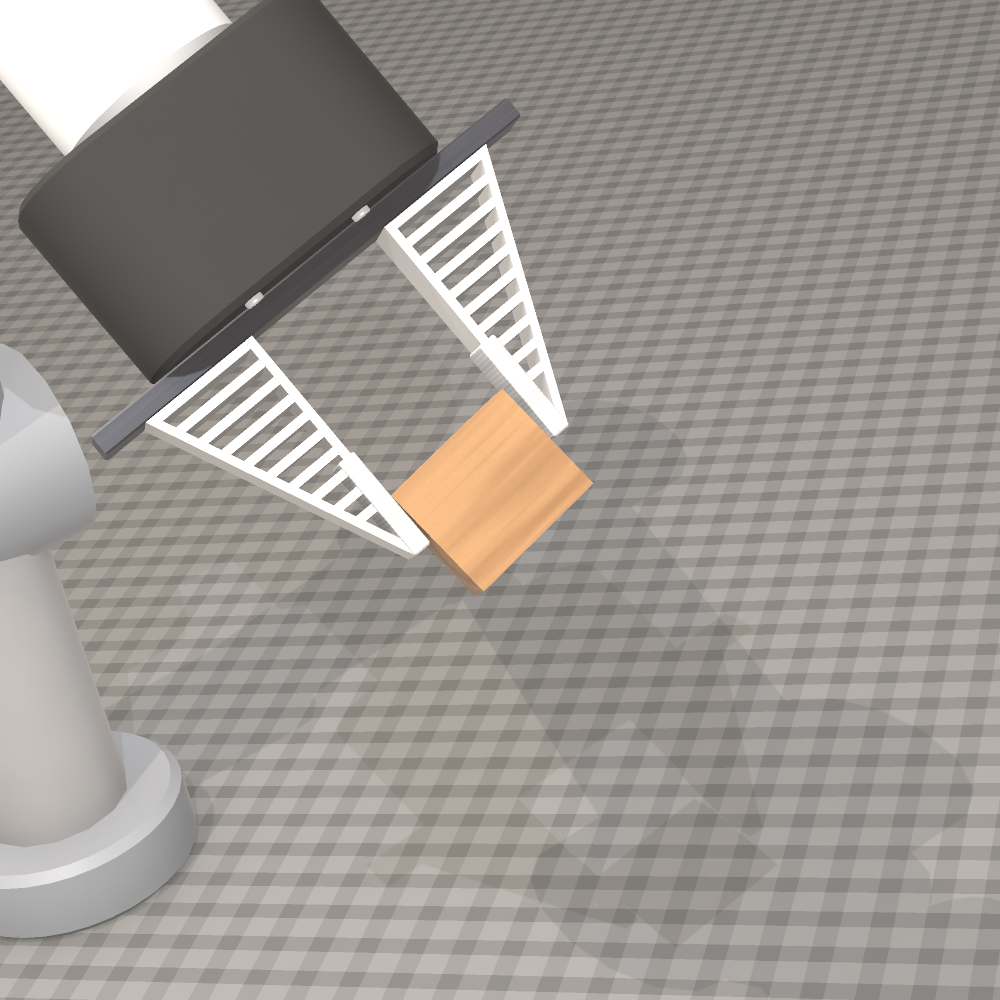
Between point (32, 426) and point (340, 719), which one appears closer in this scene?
point (32, 426)

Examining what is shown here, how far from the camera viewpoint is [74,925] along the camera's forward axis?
3.493ft

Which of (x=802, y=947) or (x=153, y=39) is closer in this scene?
(x=153, y=39)

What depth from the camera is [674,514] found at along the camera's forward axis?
128.7 centimetres

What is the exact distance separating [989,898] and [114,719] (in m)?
0.463

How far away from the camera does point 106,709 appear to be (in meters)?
1.231

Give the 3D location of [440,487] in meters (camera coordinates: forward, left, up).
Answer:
(0.609, 0.015, 0.003)

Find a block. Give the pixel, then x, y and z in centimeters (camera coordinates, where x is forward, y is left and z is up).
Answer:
[490, 492], at (61.0, 0.2, 0.2)

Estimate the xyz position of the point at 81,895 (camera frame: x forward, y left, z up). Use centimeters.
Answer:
(105.9, 18.0, -17.1)

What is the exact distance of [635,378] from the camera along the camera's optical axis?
4.716 ft

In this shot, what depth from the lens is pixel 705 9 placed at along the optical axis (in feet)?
6.594

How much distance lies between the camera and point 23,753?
105.0 cm

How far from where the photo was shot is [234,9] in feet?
7.525

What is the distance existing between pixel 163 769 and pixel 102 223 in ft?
1.826

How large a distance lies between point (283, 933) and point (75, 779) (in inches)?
4.50

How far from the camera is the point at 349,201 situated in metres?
0.593

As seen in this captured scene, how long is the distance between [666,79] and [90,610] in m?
0.759

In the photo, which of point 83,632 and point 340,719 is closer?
point 340,719
